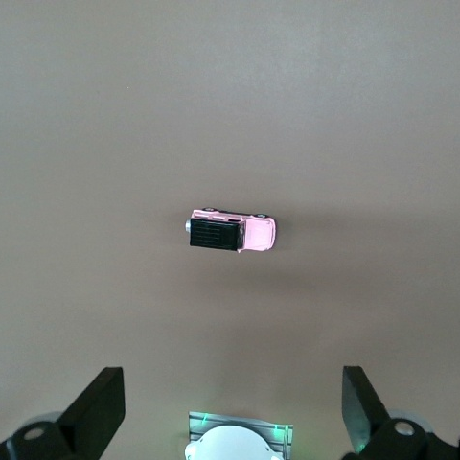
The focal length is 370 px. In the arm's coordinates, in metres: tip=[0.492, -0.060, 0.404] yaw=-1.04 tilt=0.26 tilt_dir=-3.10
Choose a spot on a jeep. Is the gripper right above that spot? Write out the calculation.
Jeep: at (230, 234)
Spot straight below the gripper: (284, 189)
Gap right in the image: about -0.074 m
Gap up in the image: about -0.055 m
Image right, in the arm's axes = (cos(yaw), sin(yaw)) = (cos(-1.04), sin(-1.04)) = (0.506, -0.862)
Image up, in the arm's axes = (-sin(yaw), cos(yaw)) = (0.862, 0.506)
Move = gap right * image right + gap up * image up = -0.074 * (0.506, -0.862) + (-0.055) * (0.862, 0.506) = (-0.085, 0.036) m
New position = tip + move = (0.492, -0.060) + (-0.085, 0.036) = (0.407, -0.024) m
Length of the move = sqrt((-0.085)^2 + 0.036^2) = 0.092 m
Lined up (within 0.02 m)? 0.092 >= 0.02, so no
